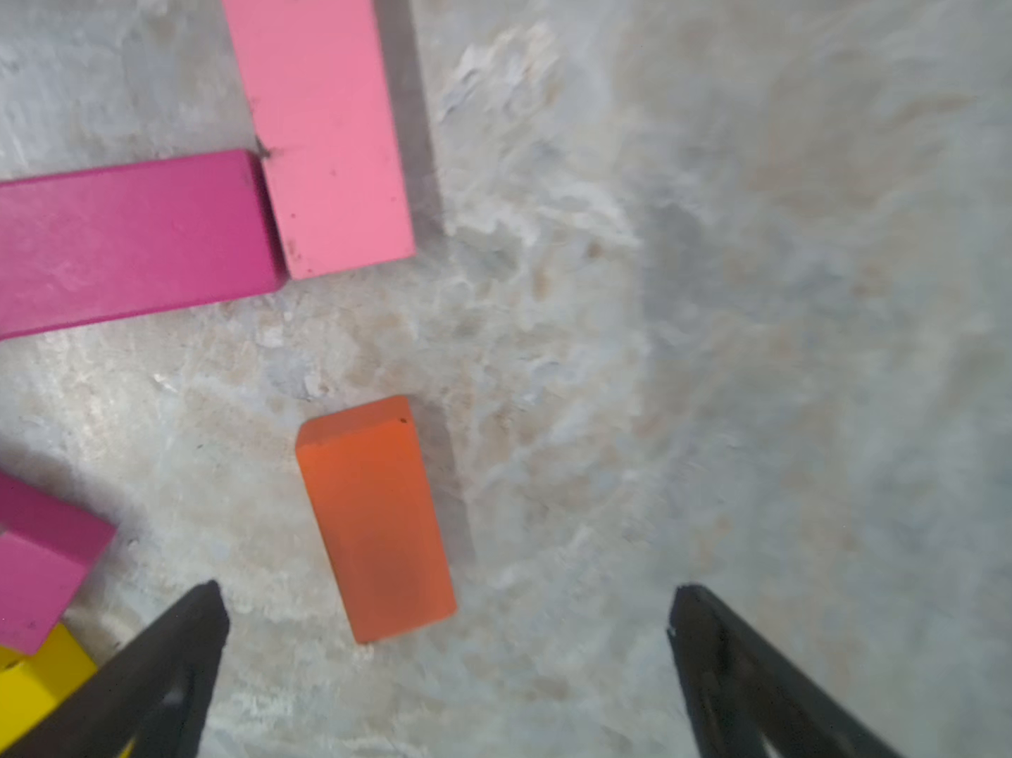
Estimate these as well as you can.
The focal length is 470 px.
How far do you reckon the orange block at column 375, row 520 is from the pink block at column 315, row 105?
Roughly 9.2 cm.
Measure the width of the orange block at column 375, row 520 from the image.
3.0 cm or so.
I'm curious how long the orange block at column 375, row 520 is.
About 6.2 cm, I think.
Find the depth of the orange block at column 375, row 520.
Roughly 12.2 cm.
